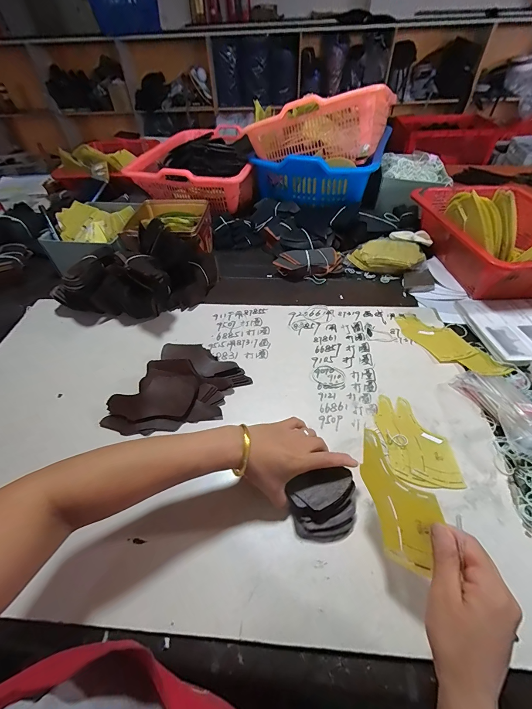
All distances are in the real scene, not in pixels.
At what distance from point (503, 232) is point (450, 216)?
0.135 m

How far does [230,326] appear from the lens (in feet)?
2.232

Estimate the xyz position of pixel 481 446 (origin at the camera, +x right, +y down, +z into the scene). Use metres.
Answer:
(0.332, 0.142, 0.475)

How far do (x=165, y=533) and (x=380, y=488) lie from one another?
29.1 cm

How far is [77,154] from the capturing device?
1.009 metres

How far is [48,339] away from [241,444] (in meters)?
0.568

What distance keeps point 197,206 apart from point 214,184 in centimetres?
9.5

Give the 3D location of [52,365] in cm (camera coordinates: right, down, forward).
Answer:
(-43.9, 2.2, 63.2)

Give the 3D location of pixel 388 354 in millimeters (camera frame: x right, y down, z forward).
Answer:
(241, 0, 605)

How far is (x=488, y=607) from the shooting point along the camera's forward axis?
0.247m

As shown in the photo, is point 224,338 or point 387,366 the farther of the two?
point 224,338

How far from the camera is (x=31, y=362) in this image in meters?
0.642

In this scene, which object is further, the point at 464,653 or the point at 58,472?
the point at 58,472

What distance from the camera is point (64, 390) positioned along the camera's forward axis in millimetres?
579

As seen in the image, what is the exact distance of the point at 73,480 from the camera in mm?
308

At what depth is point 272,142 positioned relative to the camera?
2.989 ft

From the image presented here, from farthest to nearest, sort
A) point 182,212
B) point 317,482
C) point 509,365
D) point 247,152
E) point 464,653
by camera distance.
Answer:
point 247,152 → point 182,212 → point 509,365 → point 317,482 → point 464,653

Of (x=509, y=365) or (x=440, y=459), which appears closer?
(x=440, y=459)

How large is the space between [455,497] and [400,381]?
0.202 metres

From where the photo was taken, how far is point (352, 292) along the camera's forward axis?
754 mm

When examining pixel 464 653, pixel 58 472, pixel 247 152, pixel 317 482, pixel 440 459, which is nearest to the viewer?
pixel 464 653

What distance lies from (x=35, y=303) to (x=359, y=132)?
93.5 centimetres

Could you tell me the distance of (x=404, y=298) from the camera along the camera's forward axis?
0.736 meters
